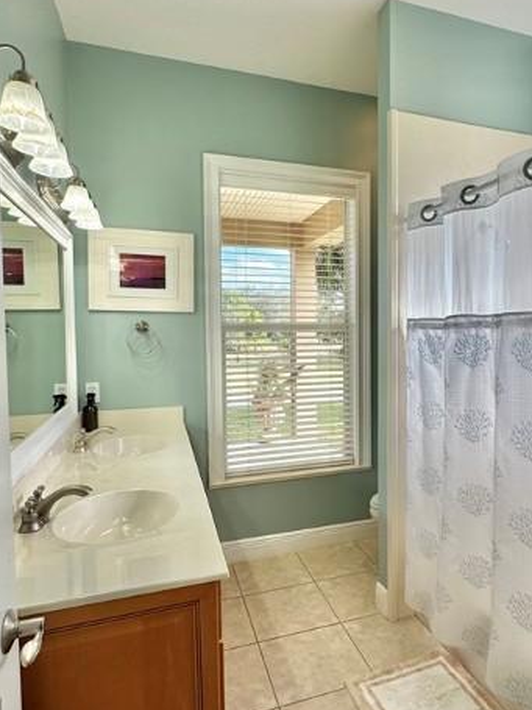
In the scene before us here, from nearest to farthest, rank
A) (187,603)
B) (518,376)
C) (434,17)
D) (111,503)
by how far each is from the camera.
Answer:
(187,603) → (518,376) → (111,503) → (434,17)

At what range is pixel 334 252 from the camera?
279 cm

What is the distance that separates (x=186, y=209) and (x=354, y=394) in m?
1.44

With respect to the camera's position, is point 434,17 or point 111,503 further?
point 434,17

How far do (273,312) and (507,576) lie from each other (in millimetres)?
1787

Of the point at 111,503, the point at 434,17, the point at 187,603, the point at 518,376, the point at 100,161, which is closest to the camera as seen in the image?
the point at 187,603

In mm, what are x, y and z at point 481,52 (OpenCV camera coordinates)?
(1011, -1407, 1997)

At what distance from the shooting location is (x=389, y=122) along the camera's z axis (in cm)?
192

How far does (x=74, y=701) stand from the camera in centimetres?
100

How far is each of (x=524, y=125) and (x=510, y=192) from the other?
102 centimetres

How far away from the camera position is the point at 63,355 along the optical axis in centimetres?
217

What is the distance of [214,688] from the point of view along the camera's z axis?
40.8 inches

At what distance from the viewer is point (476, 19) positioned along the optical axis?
1966 mm

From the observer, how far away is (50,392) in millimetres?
1951

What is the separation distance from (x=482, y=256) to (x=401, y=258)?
0.44 meters

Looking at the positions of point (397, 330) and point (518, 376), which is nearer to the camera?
point (518, 376)

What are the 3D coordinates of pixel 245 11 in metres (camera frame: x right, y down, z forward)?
(-0.07, -1.52, 2.07)

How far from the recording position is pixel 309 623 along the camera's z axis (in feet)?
6.99

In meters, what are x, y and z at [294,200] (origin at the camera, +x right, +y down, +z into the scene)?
(0.19, -0.90, 2.70)

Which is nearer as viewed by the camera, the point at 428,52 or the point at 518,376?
the point at 518,376

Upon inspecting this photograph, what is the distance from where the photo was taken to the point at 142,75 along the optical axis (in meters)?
2.52

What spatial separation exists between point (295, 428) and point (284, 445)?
0.39ft

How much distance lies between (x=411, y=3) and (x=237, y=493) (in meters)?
2.58
